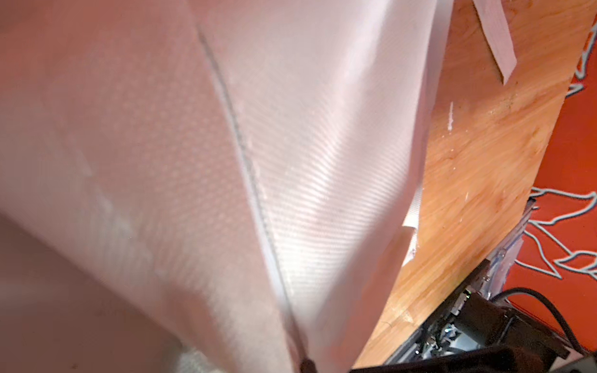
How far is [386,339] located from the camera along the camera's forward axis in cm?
39.2

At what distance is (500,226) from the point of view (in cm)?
55.3

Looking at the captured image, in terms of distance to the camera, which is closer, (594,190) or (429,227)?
(429,227)

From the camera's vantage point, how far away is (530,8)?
1.048 feet

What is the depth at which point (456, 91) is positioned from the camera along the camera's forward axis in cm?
28.1

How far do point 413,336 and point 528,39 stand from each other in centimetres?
37.3

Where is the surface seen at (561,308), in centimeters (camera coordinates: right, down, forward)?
(58.3, 25.5, 72.9)

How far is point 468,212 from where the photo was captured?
41.9 centimetres

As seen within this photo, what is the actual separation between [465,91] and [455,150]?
0.182 feet

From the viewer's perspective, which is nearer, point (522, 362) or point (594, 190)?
point (522, 362)

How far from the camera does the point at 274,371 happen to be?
0.080 meters

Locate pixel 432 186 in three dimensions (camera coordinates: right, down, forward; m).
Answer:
(0.130, 0.001, 0.319)

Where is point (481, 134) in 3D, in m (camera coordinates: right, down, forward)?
(0.197, -0.052, 0.355)

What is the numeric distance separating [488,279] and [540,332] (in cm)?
19.9

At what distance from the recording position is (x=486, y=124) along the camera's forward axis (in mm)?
352

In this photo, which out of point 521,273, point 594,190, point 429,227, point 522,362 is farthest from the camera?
point 521,273

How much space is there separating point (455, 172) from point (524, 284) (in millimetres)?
609

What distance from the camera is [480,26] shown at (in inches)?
10.56

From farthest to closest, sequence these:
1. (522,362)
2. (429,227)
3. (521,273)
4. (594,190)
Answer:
1. (521,273)
2. (594,190)
3. (429,227)
4. (522,362)

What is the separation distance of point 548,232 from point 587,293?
5.32 inches

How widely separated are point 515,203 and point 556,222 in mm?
200

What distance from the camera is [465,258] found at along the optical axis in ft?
1.601
